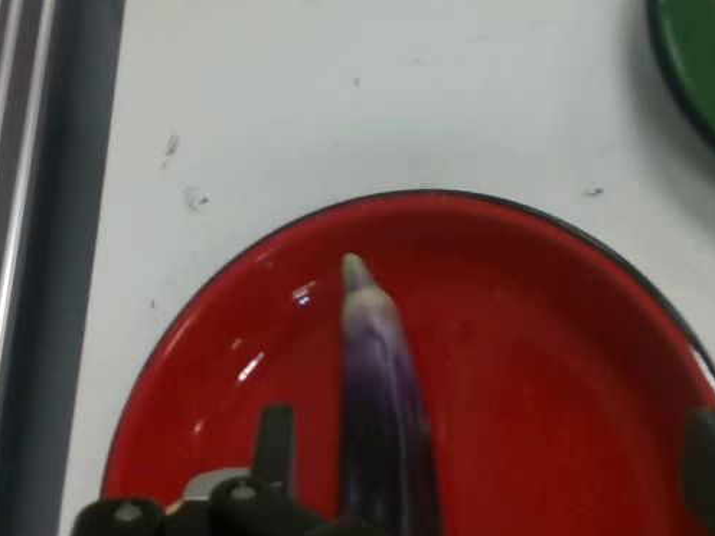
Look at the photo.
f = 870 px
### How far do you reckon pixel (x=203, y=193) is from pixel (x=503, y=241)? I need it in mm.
161 millimetres.

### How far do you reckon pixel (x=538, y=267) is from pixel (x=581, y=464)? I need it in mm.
72 millimetres.

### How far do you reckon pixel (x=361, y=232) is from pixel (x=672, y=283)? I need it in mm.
119 millimetres.

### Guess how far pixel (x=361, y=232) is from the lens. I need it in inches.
13.8 inches.

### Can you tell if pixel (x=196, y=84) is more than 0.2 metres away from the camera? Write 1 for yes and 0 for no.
1

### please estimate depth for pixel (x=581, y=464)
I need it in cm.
31.1 centimetres.

